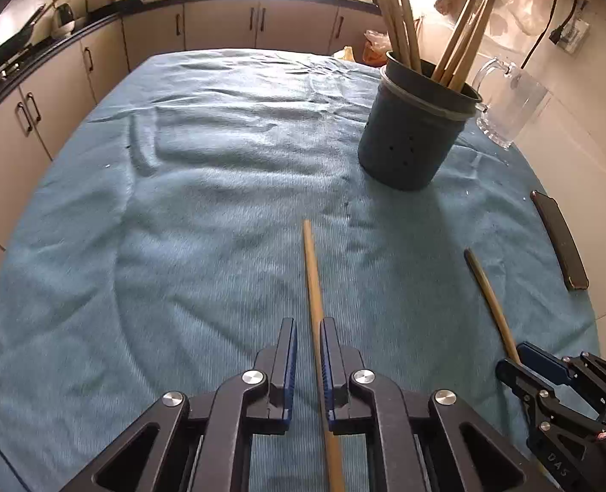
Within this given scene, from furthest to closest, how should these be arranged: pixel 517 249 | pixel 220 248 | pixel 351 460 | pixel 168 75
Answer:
1. pixel 168 75
2. pixel 517 249
3. pixel 220 248
4. pixel 351 460

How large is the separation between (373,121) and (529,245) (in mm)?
230

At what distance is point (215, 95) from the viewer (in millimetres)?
255

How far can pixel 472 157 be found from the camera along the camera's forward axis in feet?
0.93

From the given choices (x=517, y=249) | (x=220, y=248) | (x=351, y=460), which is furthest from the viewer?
(x=517, y=249)

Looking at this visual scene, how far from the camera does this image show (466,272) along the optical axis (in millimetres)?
184

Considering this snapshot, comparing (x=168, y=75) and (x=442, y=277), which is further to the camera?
(x=168, y=75)

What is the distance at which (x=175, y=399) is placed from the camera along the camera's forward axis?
6.1cm

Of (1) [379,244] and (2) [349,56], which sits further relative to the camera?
(2) [349,56]

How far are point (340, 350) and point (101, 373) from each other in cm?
13.6

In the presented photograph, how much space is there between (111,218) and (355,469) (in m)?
0.23

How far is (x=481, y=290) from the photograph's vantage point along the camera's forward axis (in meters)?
0.18

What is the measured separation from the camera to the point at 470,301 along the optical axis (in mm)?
170

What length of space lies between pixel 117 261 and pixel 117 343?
5.4 centimetres

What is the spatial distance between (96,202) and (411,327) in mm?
251

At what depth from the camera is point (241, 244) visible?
16.4 cm

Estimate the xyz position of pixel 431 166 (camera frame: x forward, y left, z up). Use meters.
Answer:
(0.193, -0.106, 0.067)

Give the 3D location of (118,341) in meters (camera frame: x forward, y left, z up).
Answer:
(0.117, 0.108, -0.054)

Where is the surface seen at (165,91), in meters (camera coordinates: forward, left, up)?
(0.253, 0.172, 0.194)

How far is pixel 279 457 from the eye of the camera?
4.05 inches

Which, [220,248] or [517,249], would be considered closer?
[220,248]

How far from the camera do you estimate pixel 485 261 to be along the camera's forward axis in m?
0.19

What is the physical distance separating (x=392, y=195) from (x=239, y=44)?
131.7 cm
